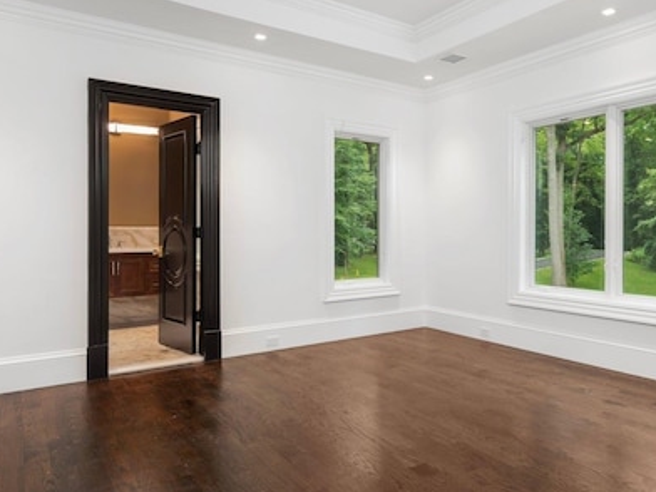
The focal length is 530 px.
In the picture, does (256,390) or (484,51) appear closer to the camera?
(256,390)

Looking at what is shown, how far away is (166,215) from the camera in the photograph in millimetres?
5921

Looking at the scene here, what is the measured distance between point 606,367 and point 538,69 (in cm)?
299

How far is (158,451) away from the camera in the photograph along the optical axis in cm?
320

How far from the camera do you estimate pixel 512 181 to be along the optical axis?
17.9 feet

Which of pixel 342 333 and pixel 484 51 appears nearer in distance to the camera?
pixel 484 51

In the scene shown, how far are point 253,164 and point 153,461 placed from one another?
3159 millimetres

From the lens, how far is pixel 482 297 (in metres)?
5.85

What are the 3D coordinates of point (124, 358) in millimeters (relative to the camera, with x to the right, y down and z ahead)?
(-1904, 1075, 5460)

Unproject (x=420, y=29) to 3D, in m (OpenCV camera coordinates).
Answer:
(0.97, -2.24, 5.34)

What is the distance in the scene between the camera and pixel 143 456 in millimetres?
3143

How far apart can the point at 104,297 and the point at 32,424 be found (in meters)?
1.22

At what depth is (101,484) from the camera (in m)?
2.83

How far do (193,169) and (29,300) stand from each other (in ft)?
5.69

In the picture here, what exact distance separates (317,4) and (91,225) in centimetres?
275

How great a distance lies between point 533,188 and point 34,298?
4716 mm

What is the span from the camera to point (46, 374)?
4.62 metres

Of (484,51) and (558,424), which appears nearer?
(558,424)

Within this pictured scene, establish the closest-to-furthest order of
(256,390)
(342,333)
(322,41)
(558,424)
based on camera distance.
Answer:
(558,424)
(256,390)
(322,41)
(342,333)

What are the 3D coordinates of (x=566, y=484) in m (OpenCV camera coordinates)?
(1.17, 1.17, 2.49)

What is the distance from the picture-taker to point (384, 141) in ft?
21.3

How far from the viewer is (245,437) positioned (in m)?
3.32

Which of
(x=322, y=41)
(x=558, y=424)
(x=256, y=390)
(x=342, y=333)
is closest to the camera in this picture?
(x=558, y=424)
